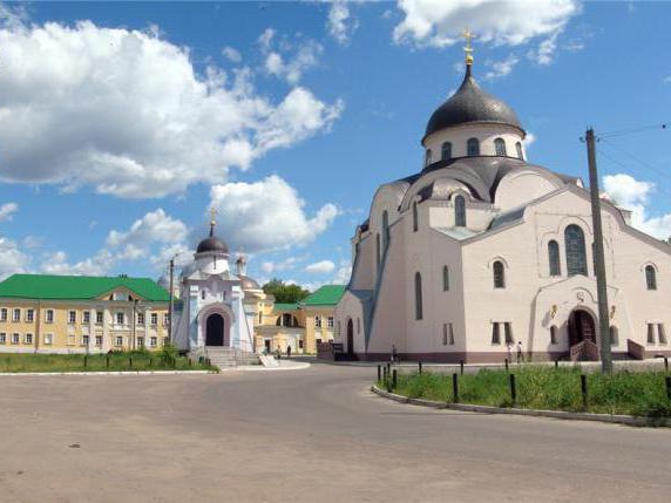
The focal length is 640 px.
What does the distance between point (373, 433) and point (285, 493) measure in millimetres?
4535

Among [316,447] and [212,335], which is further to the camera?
[212,335]

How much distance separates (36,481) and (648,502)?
613 cm

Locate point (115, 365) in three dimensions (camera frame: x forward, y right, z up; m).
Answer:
(31.16, -10.78, -5.58)

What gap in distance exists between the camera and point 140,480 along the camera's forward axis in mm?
6954

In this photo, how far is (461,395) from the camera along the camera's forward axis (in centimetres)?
1495

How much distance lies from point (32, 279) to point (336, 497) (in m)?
63.1

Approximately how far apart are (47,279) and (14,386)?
148 ft

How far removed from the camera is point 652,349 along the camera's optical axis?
38745 mm

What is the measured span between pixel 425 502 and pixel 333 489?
100cm

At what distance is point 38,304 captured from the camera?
2315 inches

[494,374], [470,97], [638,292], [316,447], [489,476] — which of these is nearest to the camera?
[489,476]

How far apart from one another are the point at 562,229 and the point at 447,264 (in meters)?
7.41

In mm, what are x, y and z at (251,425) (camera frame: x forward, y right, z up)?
(11772, -1543, -3189)

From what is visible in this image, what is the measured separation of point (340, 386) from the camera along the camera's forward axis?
21802mm

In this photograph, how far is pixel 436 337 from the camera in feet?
126

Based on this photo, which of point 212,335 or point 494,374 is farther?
point 212,335

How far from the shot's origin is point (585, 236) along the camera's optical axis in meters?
39.5

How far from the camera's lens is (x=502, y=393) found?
1425 cm

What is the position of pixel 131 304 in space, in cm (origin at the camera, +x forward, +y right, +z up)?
(6216, -1988, -515)

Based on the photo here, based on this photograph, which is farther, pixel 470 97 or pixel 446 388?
pixel 470 97

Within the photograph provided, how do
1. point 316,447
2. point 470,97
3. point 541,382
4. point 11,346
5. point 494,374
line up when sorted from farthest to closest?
point 11,346, point 470,97, point 494,374, point 541,382, point 316,447

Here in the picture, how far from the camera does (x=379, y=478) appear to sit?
7.07m
